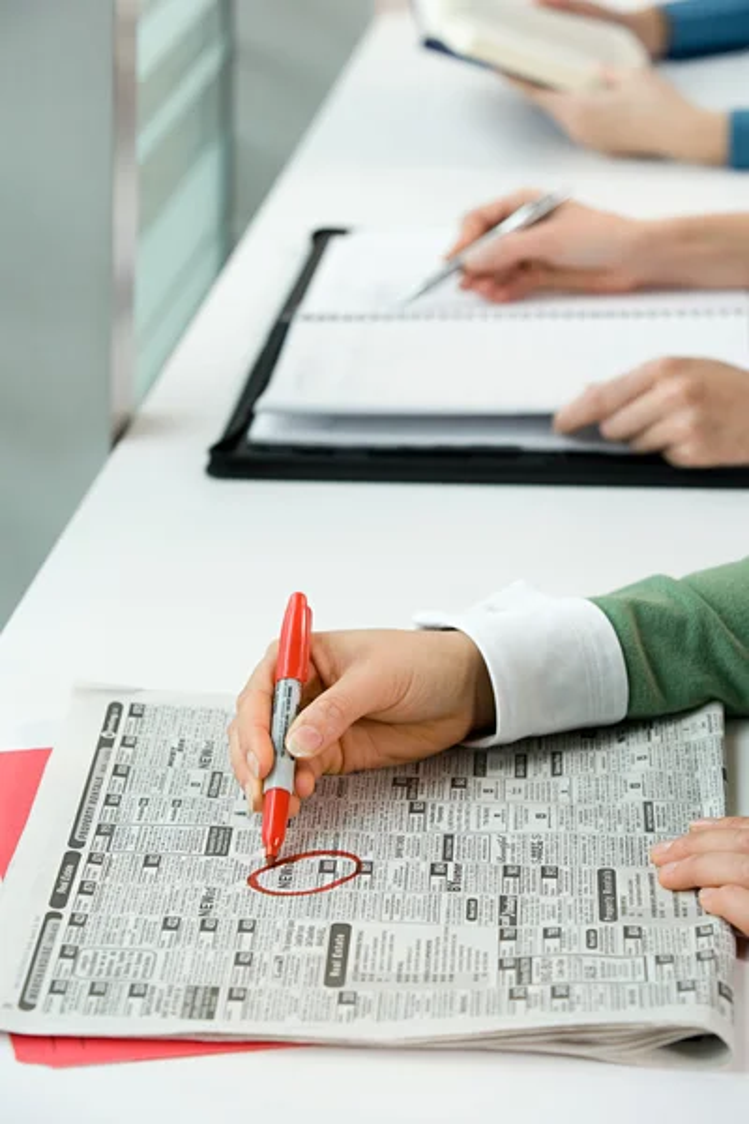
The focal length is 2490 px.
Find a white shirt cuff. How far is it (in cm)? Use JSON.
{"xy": [543, 662], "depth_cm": 117.3}
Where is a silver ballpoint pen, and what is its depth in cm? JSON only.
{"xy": [491, 235], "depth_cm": 171.0}
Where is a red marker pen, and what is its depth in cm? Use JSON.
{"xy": [283, 720], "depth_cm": 110.9}
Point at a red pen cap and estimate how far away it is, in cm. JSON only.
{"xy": [294, 641], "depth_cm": 113.9}
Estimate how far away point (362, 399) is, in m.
1.464
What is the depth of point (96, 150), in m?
1.482
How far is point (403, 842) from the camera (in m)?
1.089
